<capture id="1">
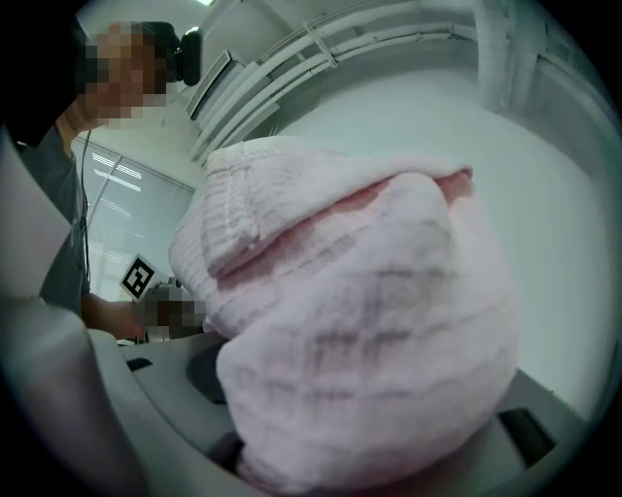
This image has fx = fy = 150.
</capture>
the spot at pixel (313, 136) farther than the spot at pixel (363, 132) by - 22.9 cm
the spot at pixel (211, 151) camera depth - 141.8 cm
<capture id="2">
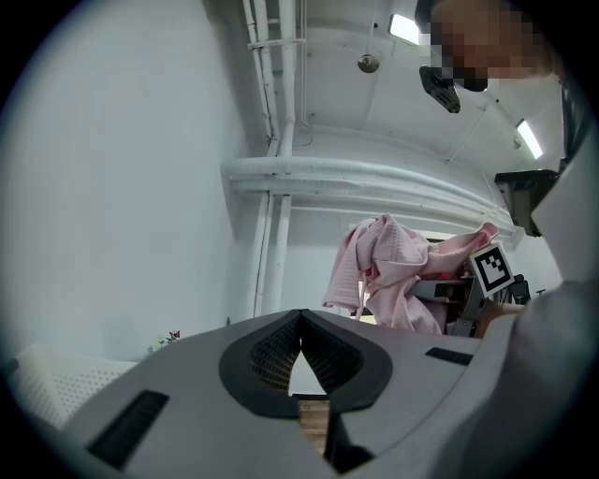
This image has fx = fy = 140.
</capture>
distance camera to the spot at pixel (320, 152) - 140.1 cm
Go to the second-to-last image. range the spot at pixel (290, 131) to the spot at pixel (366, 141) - 83.1 cm
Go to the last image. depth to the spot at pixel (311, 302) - 114.1 cm
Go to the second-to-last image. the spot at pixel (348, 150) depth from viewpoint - 67.2 cm
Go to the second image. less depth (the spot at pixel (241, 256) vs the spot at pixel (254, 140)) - the spot at pixel (241, 256)
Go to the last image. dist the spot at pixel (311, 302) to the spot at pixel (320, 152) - 153.1 cm
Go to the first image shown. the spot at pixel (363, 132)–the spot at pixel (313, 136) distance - 38.9 cm
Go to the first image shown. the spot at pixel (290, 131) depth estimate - 109.5 cm
